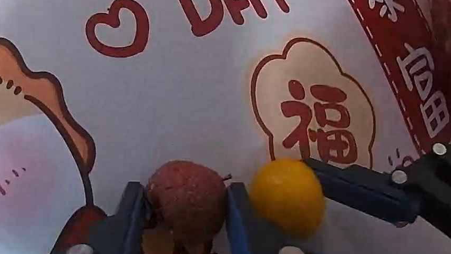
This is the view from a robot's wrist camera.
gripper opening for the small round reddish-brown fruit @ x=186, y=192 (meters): 0.03
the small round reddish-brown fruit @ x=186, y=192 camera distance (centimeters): 11
